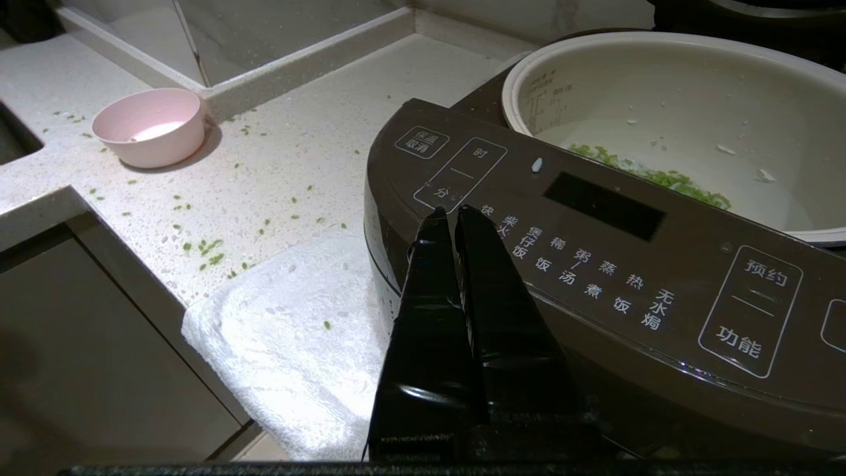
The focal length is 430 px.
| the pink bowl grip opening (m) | 0.118 |
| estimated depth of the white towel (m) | 0.319 |
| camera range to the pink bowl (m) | 0.546 |
